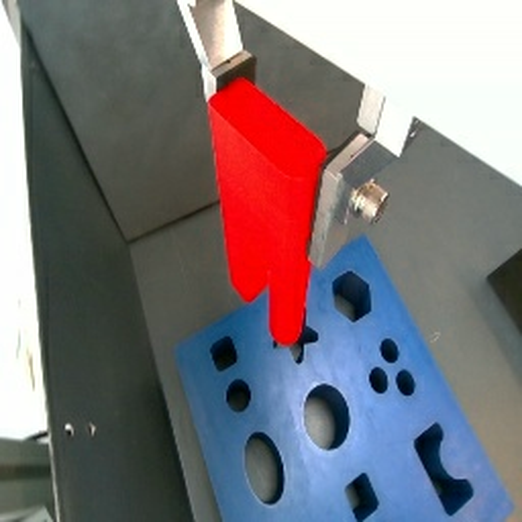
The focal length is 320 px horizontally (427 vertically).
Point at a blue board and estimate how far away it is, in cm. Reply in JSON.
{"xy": [400, 447], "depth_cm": 28.6}
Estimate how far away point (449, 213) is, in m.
0.44
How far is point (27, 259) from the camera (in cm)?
39.7
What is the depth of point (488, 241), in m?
0.43
